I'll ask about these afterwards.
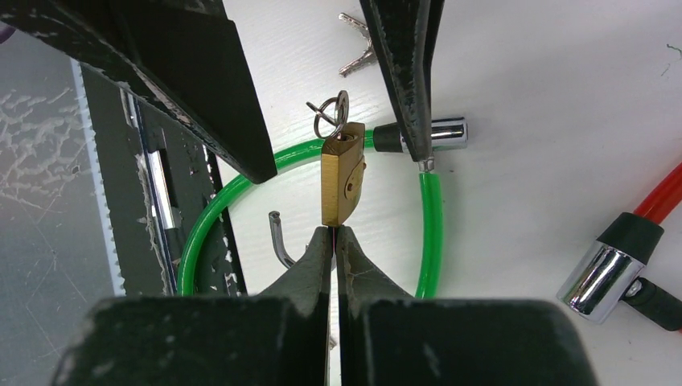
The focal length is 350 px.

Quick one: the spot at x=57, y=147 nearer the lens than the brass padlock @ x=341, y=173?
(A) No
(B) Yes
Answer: (A)
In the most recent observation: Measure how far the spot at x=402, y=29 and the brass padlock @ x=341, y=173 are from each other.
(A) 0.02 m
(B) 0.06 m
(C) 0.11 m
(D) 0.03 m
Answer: (B)
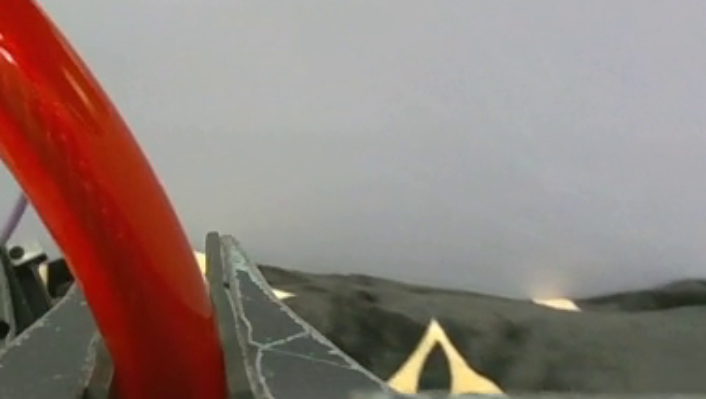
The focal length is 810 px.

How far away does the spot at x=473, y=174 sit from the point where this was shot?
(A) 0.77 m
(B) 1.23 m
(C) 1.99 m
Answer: (A)
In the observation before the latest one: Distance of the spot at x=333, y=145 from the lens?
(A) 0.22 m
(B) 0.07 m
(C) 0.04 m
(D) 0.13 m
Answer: (D)
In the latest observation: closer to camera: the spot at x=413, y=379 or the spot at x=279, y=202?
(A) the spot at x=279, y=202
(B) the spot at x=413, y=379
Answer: (B)
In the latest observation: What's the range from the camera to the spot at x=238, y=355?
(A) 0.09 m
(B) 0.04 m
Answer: (A)
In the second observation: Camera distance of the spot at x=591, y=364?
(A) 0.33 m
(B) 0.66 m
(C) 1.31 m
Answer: (B)
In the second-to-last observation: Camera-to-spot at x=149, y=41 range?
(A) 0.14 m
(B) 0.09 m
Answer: (B)
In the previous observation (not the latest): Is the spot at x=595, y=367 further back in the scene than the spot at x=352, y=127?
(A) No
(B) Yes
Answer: (B)
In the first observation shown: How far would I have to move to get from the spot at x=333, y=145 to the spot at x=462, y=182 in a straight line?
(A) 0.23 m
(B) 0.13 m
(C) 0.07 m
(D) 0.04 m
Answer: (B)
